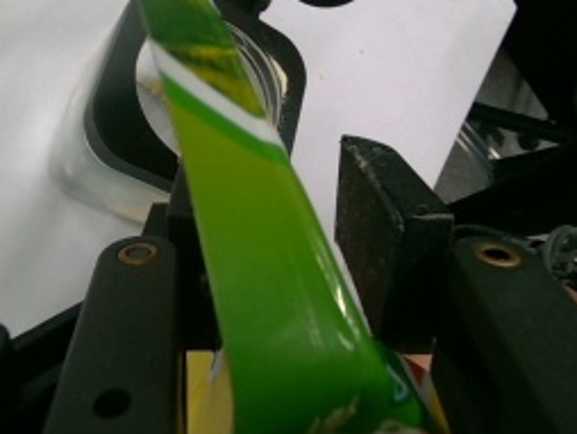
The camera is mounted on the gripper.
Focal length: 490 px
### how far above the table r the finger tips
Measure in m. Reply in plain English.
The tips are 0.137 m up.

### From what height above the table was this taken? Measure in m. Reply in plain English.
The camera is at 0.227 m.

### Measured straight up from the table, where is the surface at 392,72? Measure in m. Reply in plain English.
It's 0.000 m up.

